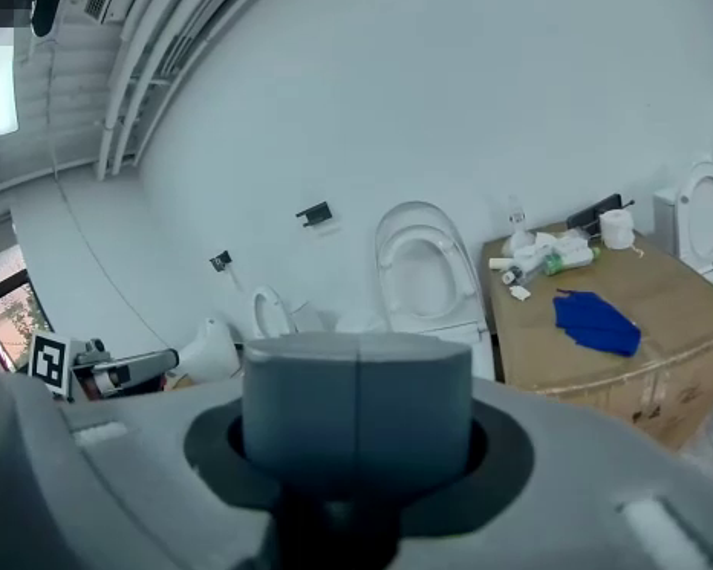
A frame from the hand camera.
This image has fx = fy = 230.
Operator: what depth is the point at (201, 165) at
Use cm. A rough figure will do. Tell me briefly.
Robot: The depth is 150cm.
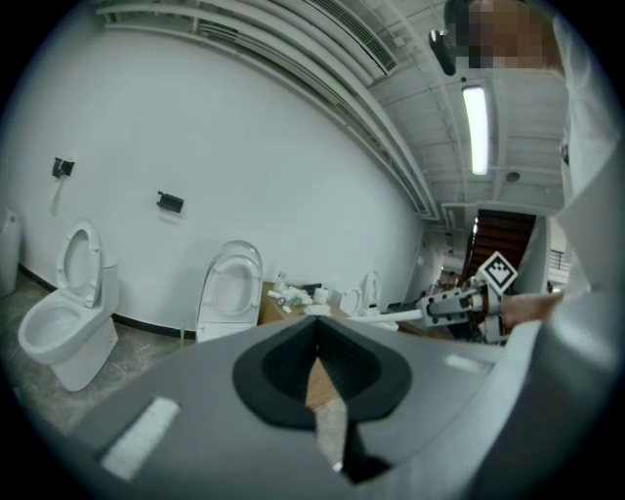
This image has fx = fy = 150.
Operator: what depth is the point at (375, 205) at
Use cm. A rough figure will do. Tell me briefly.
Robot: The depth is 213cm.
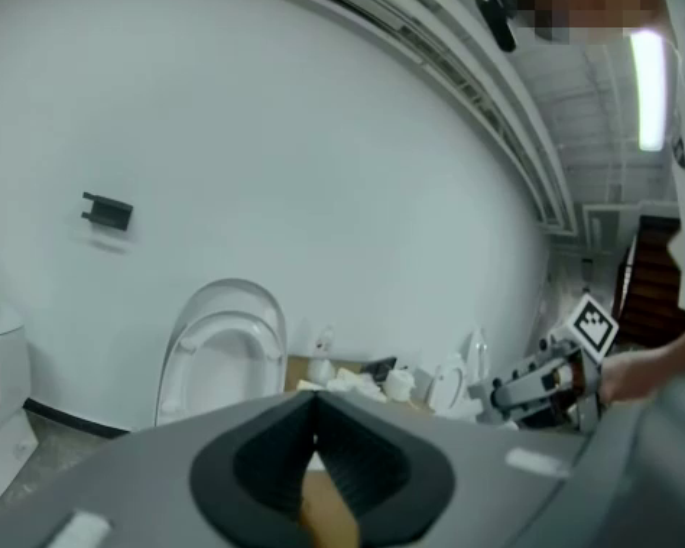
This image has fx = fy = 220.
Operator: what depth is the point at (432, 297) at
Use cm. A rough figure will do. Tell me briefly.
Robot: The depth is 145cm.
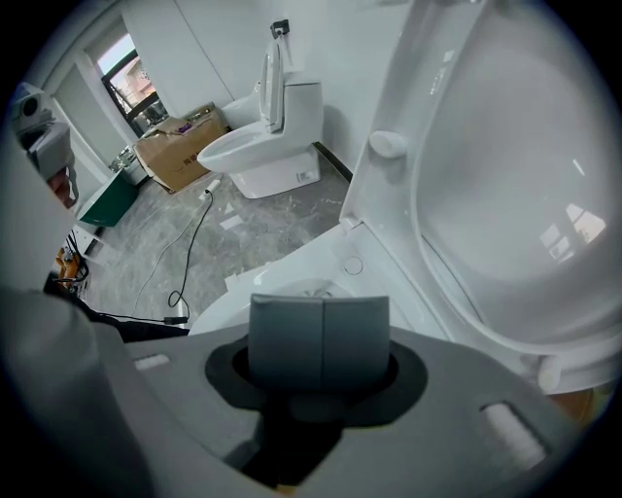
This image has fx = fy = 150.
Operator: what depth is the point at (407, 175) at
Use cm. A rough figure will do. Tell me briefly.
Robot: The depth is 13cm.
